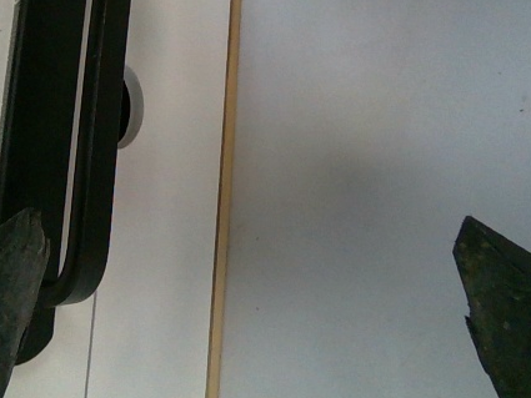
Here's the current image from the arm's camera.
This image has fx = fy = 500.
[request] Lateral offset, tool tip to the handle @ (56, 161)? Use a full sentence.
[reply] I need to move sideways to line up with the handle, and the move is 5.4 centimeters to the left.
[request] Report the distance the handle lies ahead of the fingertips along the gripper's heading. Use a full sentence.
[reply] Depth-wise, along the approach, the handle lies in front of the fingers by 5.6 centimeters.
